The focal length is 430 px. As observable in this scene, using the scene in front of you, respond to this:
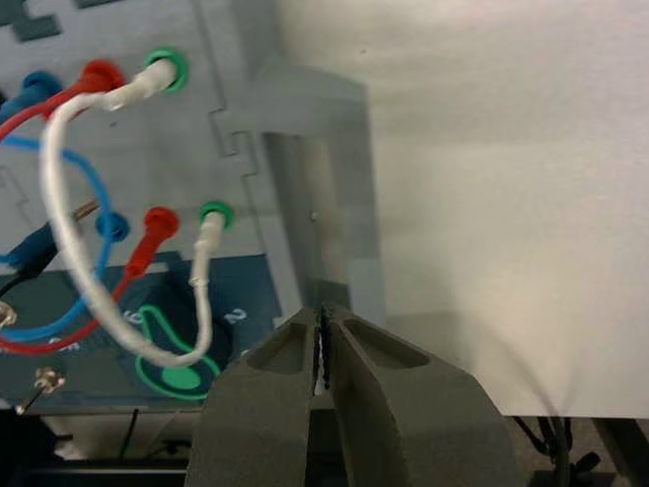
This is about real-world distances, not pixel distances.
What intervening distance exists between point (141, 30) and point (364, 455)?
135 mm

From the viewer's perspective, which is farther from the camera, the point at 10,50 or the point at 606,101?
the point at 606,101

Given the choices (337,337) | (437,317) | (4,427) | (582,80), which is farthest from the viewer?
(4,427)

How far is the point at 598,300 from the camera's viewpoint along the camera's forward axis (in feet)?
0.99

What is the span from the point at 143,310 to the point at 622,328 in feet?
1.05

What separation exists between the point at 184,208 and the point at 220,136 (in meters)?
0.04

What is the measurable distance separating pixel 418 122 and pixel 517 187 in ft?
0.23

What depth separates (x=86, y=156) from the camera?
155mm

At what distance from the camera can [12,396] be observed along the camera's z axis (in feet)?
0.84

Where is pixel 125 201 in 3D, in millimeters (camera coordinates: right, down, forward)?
(-79, -17, 166)

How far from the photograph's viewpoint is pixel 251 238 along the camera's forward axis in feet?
0.57

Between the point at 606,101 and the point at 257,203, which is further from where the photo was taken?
the point at 606,101

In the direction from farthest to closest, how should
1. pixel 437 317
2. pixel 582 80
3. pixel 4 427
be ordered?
pixel 4 427 → pixel 437 317 → pixel 582 80

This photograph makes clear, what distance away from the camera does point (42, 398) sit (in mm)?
257

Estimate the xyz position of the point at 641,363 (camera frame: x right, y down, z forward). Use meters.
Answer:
(0.236, 0.090, 0.337)

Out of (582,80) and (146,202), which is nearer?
(146,202)

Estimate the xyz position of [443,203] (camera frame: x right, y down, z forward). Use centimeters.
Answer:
(7.1, -2.4, 26.4)

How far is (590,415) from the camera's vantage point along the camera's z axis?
0.38 meters

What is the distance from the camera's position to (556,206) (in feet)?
0.86

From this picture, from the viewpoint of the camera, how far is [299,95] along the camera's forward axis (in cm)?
13.9

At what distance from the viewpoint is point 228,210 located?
0.541 ft

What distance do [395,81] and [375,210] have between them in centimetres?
9.2

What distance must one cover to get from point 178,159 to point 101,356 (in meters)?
0.14
